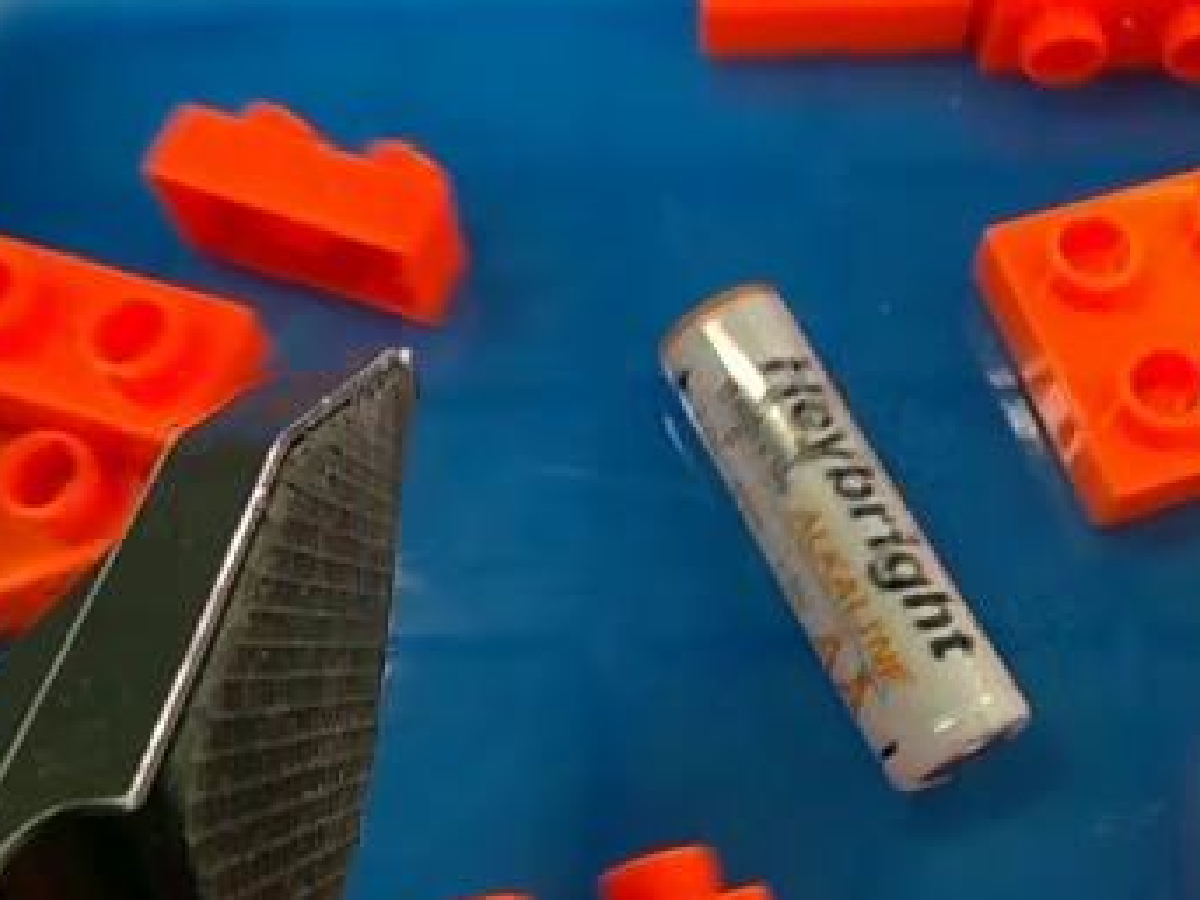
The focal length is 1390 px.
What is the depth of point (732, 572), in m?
0.140
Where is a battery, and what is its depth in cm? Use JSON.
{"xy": [844, 583], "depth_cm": 12.9}
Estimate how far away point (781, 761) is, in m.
0.131
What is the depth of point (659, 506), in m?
0.144
